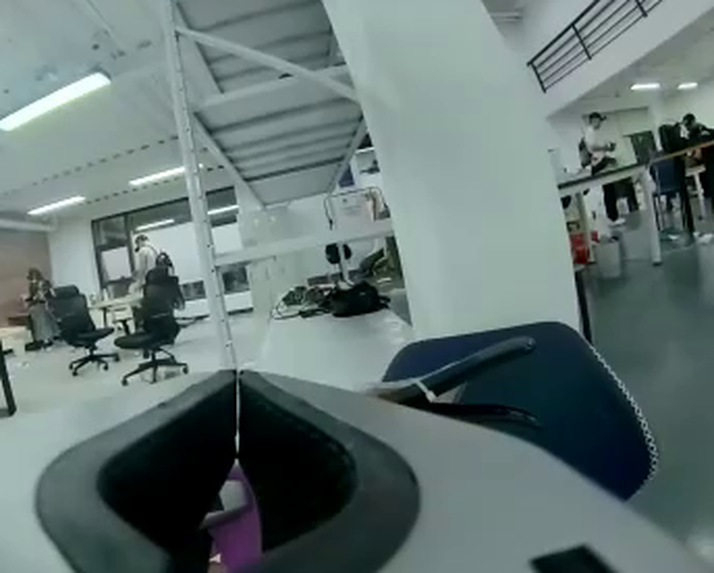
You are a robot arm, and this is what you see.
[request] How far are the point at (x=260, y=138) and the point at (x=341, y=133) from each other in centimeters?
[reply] 36.0cm
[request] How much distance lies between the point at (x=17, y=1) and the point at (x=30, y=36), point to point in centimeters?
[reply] 36.3cm
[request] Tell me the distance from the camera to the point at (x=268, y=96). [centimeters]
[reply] 71.4cm
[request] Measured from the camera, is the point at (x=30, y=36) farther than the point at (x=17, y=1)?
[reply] yes
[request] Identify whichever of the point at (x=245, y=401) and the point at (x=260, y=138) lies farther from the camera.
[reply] the point at (x=260, y=138)
